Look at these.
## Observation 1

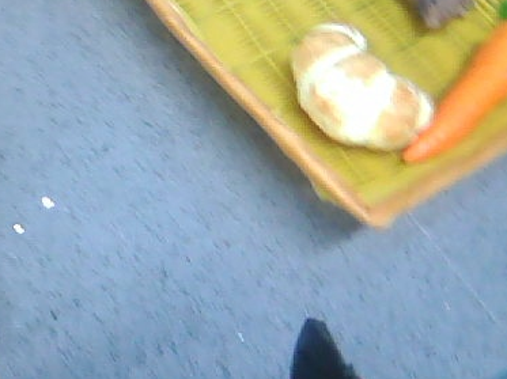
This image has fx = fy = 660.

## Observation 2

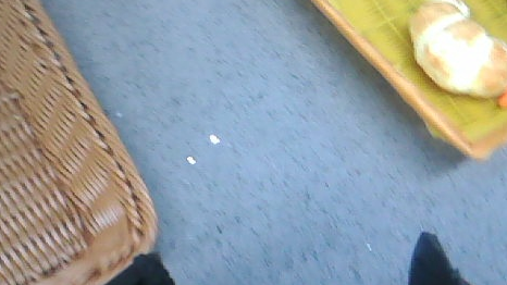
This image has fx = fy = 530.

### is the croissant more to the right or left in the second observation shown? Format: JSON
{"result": "right"}

